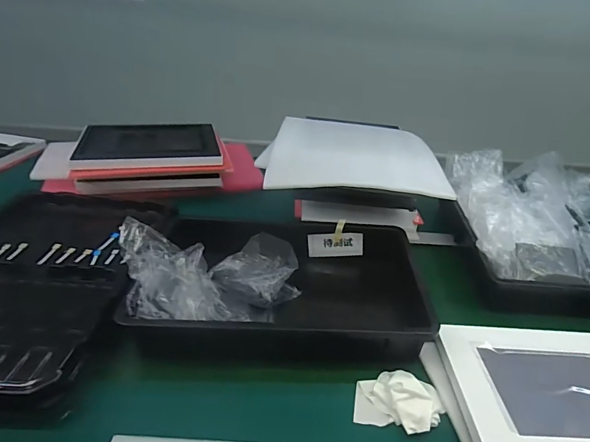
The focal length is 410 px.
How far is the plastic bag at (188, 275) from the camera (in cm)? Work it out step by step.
Endpoints: (126, 269), (298, 290)
Actual size ~ 26.8 cm
Apparent size = sqrt((298 - 126)**2 + (290 - 269)**2) = 173 px
Depth = focal length * actual size / apparent size = 410 * 26.8 / 173 = 63.5 cm
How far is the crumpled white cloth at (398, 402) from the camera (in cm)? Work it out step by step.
Endpoints: (353, 409), (444, 409)
Actual size ~ 11.8 cm
Apparent size = 444 - 353 = 91 px
Depth = focal length * actual size / apparent size = 410 * 11.8 / 91 = 53.2 cm
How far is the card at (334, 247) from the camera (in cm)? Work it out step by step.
Endpoints: (307, 246), (363, 244)
Actual size ~ 10.9 cm
Apparent size = sqrt((363 - 307)**2 + (246 - 244)**2) = 56 px
Depth = focal length * actual size / apparent size = 410 * 10.9 / 56 = 79.8 cm
